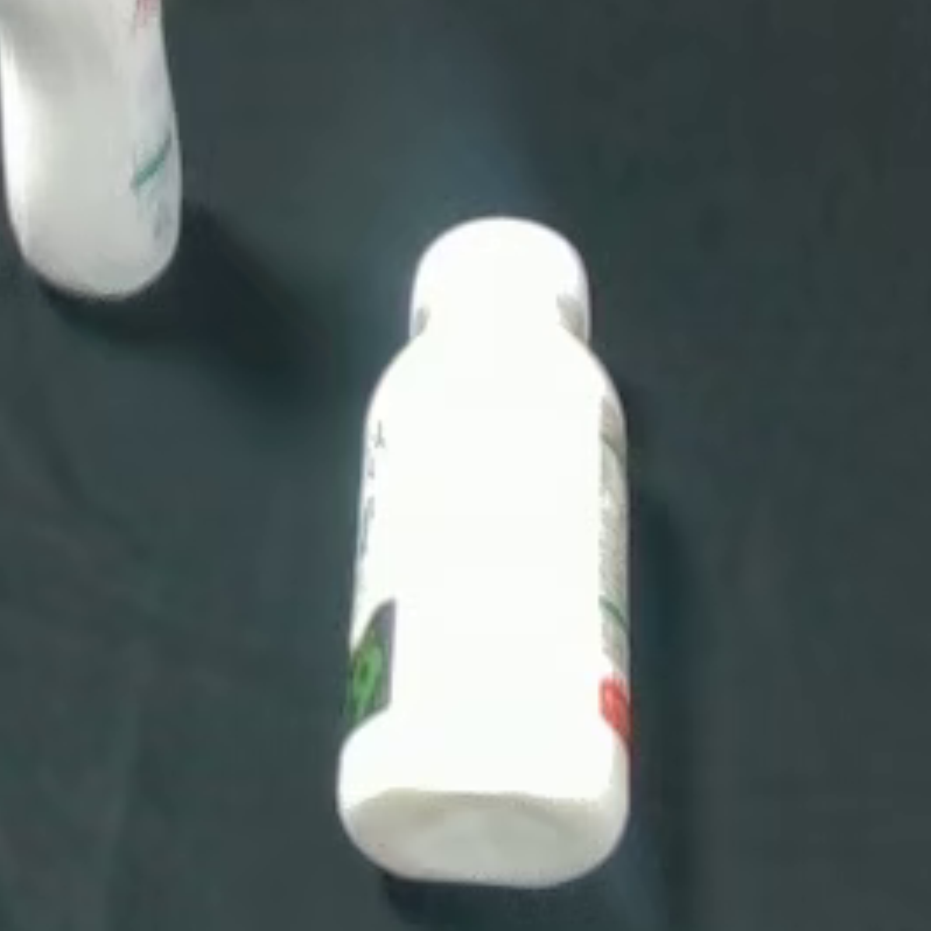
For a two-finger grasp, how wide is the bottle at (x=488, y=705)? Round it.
Approx. 6cm
